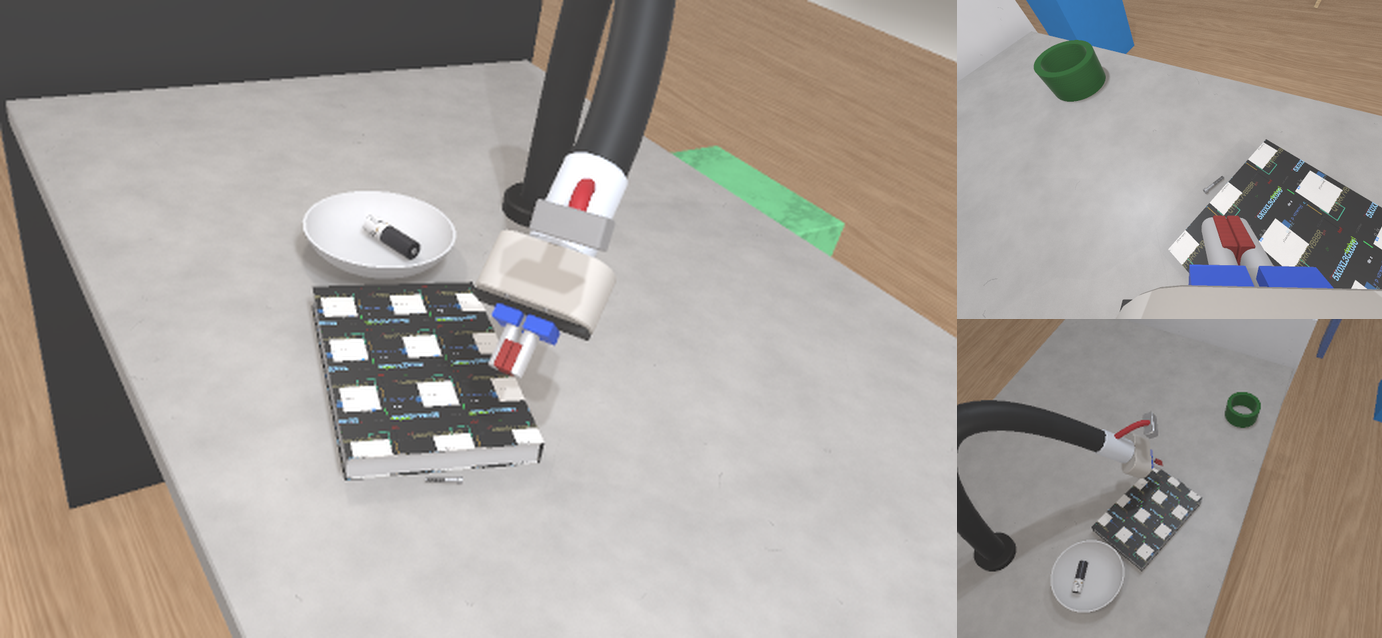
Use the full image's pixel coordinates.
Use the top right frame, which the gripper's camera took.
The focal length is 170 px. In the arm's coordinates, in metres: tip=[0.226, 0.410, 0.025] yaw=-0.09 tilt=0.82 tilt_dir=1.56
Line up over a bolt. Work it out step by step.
Bolt: pixel (1213, 185)
Where the gripper would land if lowered vertically: (1213, 235)
Gap right in the picture ~ 0.007 m
Gap up in the picture ~ 0.056 m
Picture right, in the arm's axes = (cos(yaw), sin(yaw)) = (cos(-0.09), sin(-0.09)) = (0.996, -0.090)
Picture up, in the arm's axes = (-sin(yaw), cos(yaw)) = (0.090, 0.996)
Move = gap right * picture right + gap up * picture up = 0.007 * (0.996, -0.090) + 0.056 * (0.090, 0.996) = (0.012, 0.055) m
Target = tip + move = (0.226, 0.410) + (0.012, 0.055) = (0.238, 0.465) m
Length of the move = sqrt(0.012**2 + 0.055**2) = 0.056 m
Lined up already (within 0.02 m)? 0.056 >= 0.02, so no
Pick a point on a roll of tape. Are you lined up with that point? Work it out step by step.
Roll of tape: pixel (1074, 78)
Where the gripper would land if lowered vertically: (1213, 235)
Gap right in the picture ~ -0.190 m
Gap up in the picture ~ 0.222 m
Picture right, in the arm's axes = (cos(yaw), sin(yaw)) = (cos(-0.09), sin(-0.09)) = (0.996, -0.090)
Picture up, in the arm's axes = (-sin(yaw), cos(yaw)) = (0.090, 0.996)
Move = gap right * picture right + gap up * picture up = -0.190 * (0.996, -0.090) + 0.222 * (0.090, 0.996) = (-0.169, 0.238) m
Target = tip + move = (0.226, 0.410) + (-0.169, 0.238) = (0.057, 0.648) m
Length of the move = sqrt((-0.169)**2 + 0.238**2) = 0.292 m
Lined up (within 0.02 m)? 0.292 >= 0.02, so no
